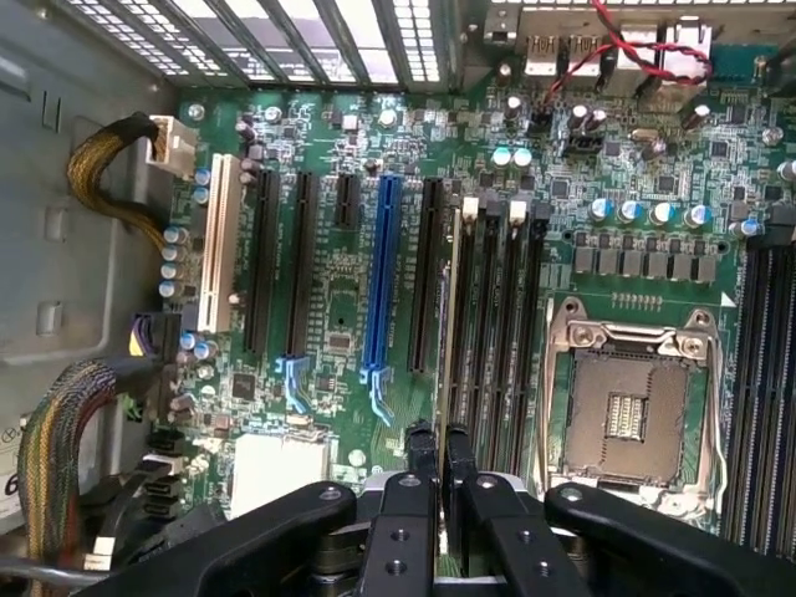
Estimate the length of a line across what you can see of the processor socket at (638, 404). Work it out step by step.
Real span ~ 7.6 cm
Edges: (542, 396), (718, 412)
Span in the image = sqrt((718 - 542)**2 + (412 - 396)**2) = 177 px
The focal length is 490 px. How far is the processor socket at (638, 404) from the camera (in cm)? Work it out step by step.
Depth = focal length * real span / span in the image = 490 * 7.6 / 177 = 21.0 cm
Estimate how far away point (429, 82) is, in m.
0.222
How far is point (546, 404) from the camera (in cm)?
22.3
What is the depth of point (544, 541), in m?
0.083
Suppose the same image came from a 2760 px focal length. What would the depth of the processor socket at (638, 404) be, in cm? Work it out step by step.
Depth = focal length * real span / span in the image = 2760 * 7.6 / 177 = 118.5 cm
